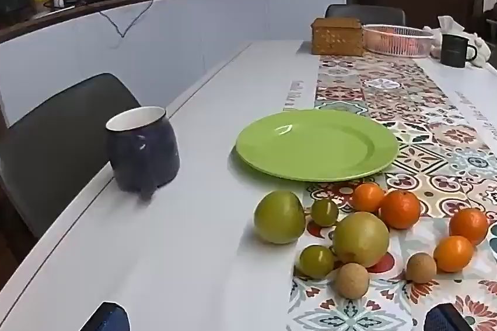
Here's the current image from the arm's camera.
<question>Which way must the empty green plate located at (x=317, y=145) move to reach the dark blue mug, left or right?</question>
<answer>Left</answer>
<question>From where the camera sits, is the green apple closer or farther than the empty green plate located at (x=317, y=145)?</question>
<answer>Closer</answer>
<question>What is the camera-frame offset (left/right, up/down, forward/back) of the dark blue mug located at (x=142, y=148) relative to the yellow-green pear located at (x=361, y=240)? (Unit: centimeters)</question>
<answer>Left 21.8 cm; up 9.2 cm; forward 9.7 cm</answer>
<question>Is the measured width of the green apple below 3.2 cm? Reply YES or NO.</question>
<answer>NO</answer>
